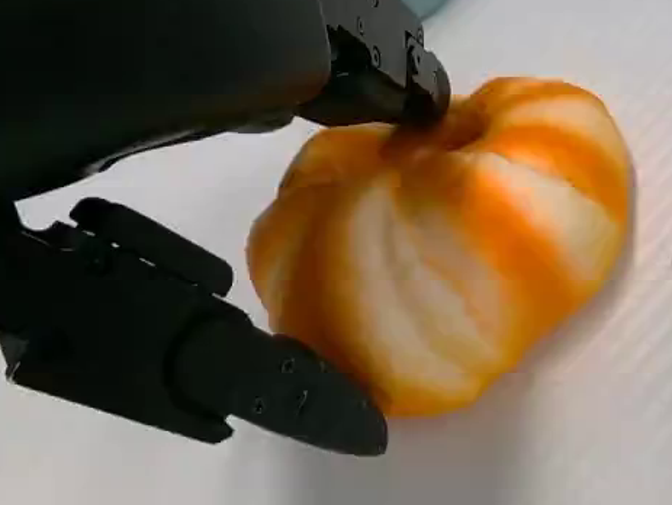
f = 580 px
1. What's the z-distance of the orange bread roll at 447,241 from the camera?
0.126 m
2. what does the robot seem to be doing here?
it seems to be grasping the roll.
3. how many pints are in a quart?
2 pints
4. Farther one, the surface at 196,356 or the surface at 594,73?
the surface at 594,73
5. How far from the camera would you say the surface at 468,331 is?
0.126 m
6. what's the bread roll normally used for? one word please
eating
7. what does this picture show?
a black robot gripper is reaching around a rounded orange and cream bread roll on a white surface.
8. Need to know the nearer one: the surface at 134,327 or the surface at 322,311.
the surface at 134,327
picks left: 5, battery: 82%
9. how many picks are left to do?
5 picks
